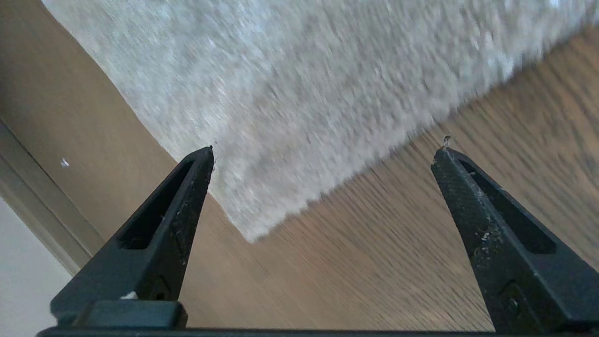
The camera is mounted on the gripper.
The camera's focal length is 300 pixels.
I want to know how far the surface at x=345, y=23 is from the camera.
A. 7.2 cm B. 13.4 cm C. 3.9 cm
B. 13.4 cm
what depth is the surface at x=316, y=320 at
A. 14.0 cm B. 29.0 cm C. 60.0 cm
B. 29.0 cm
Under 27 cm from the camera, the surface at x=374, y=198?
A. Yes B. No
A. Yes
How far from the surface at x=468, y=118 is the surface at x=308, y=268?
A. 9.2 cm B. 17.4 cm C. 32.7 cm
B. 17.4 cm
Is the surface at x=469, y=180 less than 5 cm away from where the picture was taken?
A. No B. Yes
A. No
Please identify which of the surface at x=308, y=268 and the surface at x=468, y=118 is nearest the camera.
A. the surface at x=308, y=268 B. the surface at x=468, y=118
B. the surface at x=468, y=118
